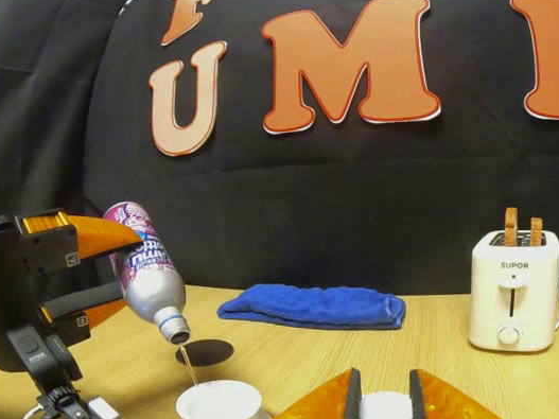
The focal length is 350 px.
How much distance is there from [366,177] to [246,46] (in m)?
0.478

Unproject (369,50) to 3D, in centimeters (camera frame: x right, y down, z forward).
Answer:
(15.2, -35.4, 57.7)

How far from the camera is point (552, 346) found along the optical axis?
0.301m

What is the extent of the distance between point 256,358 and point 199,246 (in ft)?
1.469

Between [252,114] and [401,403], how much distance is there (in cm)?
71.6

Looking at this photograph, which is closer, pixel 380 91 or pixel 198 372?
pixel 198 372

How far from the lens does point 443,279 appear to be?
58.2 centimetres

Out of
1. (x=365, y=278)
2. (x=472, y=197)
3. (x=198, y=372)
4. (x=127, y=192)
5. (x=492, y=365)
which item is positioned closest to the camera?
(x=492, y=365)

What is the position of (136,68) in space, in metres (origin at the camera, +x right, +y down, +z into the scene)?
(-0.537, -0.540, 1.016)

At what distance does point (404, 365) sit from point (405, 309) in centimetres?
21.0

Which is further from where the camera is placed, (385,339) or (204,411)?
(385,339)

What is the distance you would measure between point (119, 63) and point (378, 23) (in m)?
0.995

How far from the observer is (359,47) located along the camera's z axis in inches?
23.18

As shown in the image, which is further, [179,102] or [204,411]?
[179,102]

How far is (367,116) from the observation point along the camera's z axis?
0.601m

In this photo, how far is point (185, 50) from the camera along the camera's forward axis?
2.869 feet

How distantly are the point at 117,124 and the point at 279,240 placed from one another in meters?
0.759

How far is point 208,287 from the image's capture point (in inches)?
34.38

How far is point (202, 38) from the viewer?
83.7cm

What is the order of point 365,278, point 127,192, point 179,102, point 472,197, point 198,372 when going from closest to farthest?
1. point 198,372
2. point 472,197
3. point 365,278
4. point 179,102
5. point 127,192

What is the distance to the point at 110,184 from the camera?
1.036 meters

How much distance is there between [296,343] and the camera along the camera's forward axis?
1.679ft

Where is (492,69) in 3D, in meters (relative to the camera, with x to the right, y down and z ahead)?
(0.341, -0.284, 0.449)
